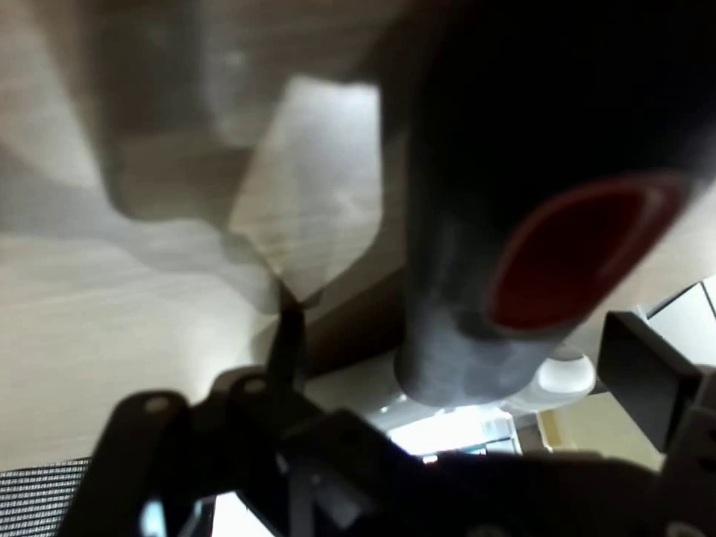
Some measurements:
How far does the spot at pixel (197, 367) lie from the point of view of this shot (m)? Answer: That's 0.191 metres.
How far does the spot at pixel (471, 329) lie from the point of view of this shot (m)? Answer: That's 0.085 metres.
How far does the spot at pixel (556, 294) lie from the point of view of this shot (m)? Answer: That's 0.074 metres.
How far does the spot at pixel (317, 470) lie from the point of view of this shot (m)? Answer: That's 0.089 metres.
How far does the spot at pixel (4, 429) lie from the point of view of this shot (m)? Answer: That's 0.241 metres.
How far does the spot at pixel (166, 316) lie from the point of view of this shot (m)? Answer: That's 0.138 metres.
